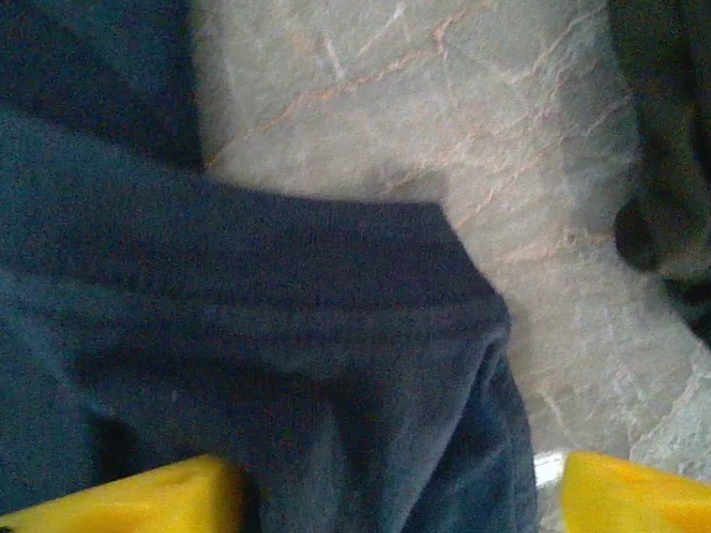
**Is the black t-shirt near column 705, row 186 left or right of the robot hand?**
Right.

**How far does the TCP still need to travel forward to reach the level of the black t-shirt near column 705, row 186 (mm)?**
26 millimeters.

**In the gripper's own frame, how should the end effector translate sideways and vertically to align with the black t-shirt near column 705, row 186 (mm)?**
60 millimeters right and 50 millimeters up.

